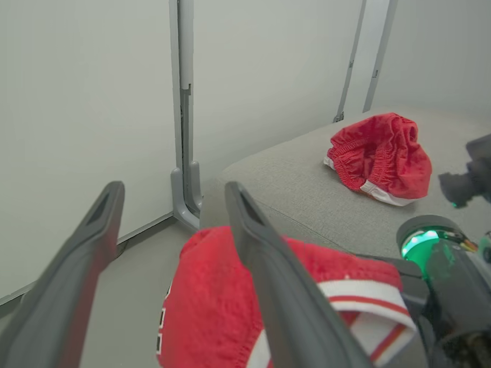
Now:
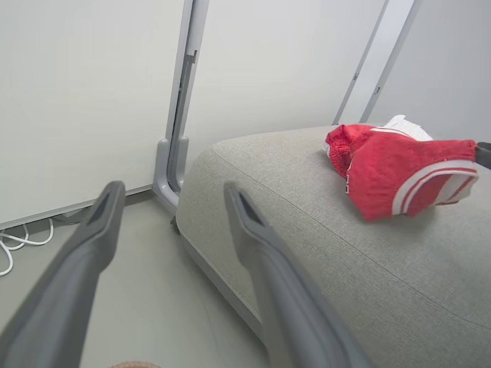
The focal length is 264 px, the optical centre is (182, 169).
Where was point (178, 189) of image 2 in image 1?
[197, 210]
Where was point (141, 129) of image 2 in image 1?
[153, 165]
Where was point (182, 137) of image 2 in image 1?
[192, 162]
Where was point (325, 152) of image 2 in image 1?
[329, 163]
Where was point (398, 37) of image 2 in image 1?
[386, 19]
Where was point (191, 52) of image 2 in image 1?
[185, 86]
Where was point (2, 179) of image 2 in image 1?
[39, 237]
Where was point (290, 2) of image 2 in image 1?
[270, 16]
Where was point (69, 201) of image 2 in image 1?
hidden
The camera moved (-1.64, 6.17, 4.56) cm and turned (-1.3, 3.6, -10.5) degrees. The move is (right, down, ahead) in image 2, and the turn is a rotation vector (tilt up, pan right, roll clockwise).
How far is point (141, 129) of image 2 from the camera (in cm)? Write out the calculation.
Match in image 1: (153, 165)
Lens distortion: small
Without the rotation = (153, 165) rotated by (1.3, -3.6, 10.5) degrees = (138, 152)
Parallax in y = 152 - 129 = 23 px
Pixels from centre = 152 - 169 = -17 px
Depth = (focal length * move down - pixels from centre * move ahead) / parallax = (264 * 6.17 - (-17) * 4.56) / 23 = (1628.88 - (-77.52)) / 23 = 1706.4 / 23 = 74.2 cm
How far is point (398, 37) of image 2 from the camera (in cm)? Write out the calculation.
Match in image 1: (386, 19)
Lens distortion: too large to triangulate
Depth ≈ 111.8 cm
